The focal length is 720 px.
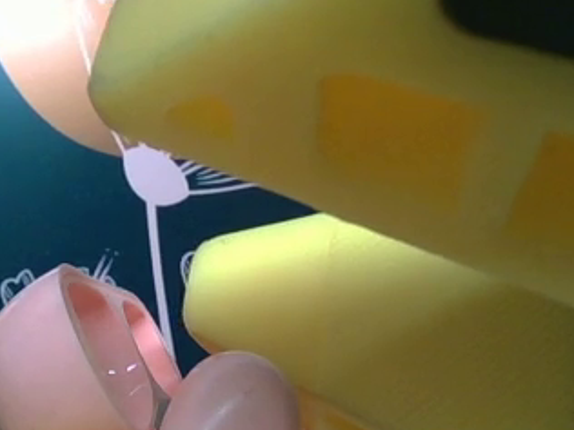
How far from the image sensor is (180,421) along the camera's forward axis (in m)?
0.070

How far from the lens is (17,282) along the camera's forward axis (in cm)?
47.5

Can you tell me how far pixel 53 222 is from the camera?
494 millimetres

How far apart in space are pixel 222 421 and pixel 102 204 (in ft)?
1.524

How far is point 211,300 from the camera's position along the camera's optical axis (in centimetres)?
10.0

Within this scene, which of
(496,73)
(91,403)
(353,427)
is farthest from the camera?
(353,427)

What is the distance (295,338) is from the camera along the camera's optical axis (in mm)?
92

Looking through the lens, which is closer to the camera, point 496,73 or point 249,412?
point 496,73

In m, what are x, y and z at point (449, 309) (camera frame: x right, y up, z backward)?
(0.019, -0.011, -0.088)

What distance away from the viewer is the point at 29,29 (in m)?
0.498

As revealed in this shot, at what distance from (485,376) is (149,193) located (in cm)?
47.2

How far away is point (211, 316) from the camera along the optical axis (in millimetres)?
99

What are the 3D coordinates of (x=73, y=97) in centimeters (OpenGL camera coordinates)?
(-15.4, 8.5, -51.1)

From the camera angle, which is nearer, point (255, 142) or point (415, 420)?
point (255, 142)

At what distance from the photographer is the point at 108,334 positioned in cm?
9.2

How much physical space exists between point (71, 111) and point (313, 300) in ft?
1.485

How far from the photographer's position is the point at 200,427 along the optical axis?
2.72 inches

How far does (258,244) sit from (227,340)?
1.4 centimetres

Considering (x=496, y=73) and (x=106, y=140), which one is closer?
(x=496, y=73)

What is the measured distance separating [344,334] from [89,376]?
0.034m

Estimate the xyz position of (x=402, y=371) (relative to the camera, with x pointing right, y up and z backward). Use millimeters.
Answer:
(13, -18, -85)

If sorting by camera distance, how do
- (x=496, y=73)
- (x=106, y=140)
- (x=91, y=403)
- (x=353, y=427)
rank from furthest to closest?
1. (x=106, y=140)
2. (x=353, y=427)
3. (x=91, y=403)
4. (x=496, y=73)
